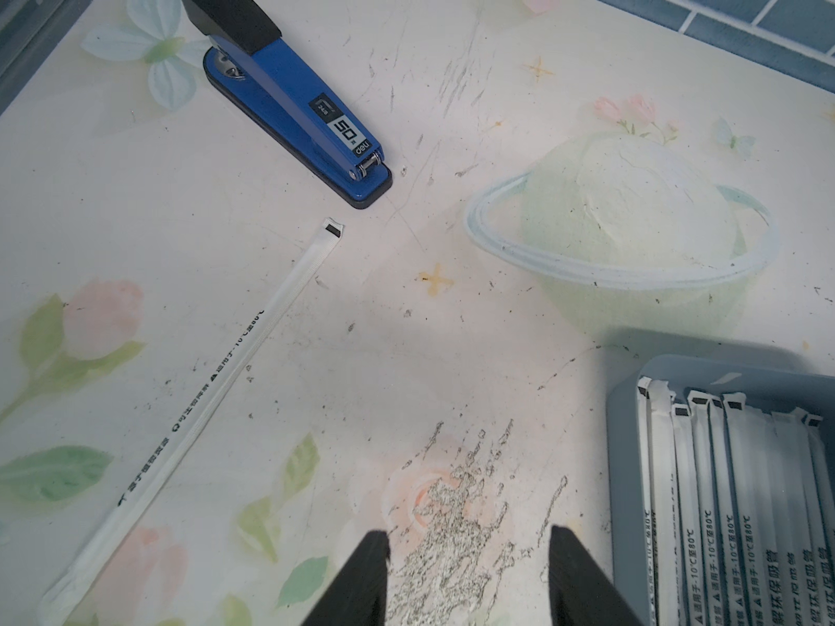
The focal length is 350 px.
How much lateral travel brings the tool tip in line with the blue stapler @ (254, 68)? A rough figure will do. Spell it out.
thirteen centimetres left
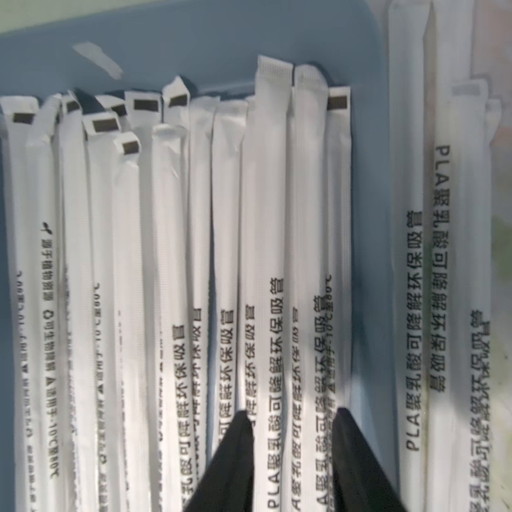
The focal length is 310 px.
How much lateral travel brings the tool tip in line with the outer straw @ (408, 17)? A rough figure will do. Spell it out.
five centimetres right
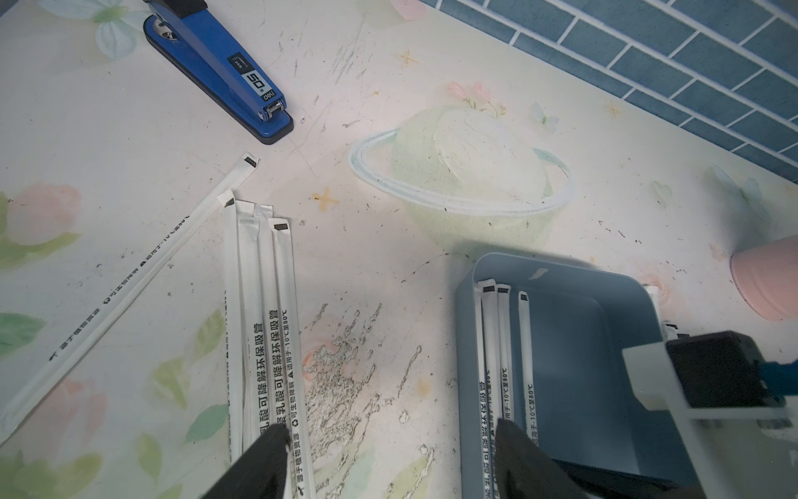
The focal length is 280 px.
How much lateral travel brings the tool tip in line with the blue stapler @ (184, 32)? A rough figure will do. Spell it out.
sixteen centimetres left
